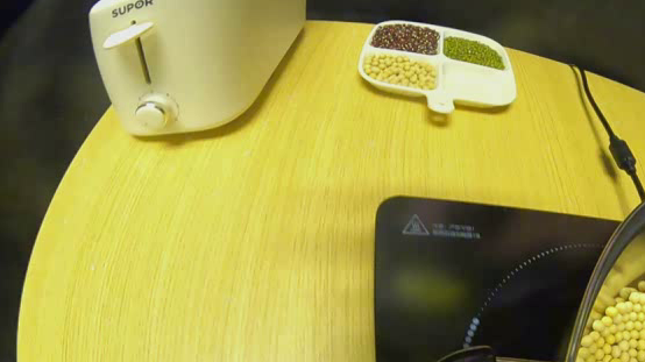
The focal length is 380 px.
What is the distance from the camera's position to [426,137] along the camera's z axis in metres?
0.274

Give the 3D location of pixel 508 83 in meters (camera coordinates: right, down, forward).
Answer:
(0.159, -0.112, 0.309)

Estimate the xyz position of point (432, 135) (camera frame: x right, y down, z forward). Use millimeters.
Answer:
(81, -40, 275)

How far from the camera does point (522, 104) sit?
1.019 ft

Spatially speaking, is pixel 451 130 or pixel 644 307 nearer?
pixel 644 307

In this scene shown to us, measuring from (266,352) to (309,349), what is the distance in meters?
0.025

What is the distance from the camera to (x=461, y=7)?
1.152 ft

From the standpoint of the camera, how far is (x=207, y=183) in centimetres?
25.3

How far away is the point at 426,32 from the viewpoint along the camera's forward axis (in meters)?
0.349

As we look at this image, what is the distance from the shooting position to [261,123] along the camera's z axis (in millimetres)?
287

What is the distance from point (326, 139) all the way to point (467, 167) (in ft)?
0.345

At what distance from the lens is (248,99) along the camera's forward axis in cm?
28.6

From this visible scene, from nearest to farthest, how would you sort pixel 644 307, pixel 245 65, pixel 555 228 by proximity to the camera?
pixel 644 307 < pixel 555 228 < pixel 245 65

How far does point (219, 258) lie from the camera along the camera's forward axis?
218mm

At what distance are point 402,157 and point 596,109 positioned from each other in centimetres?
23.1

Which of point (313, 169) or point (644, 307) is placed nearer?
point (644, 307)

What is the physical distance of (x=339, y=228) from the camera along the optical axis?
22.7cm

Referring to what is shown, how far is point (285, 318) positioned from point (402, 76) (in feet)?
0.759

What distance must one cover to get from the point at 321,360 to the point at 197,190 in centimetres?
14.9

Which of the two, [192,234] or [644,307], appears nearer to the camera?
[644,307]

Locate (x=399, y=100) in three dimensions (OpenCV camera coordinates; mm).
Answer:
(59, -76, 302)

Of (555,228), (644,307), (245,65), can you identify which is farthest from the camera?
(245,65)

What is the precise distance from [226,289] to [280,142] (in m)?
0.121
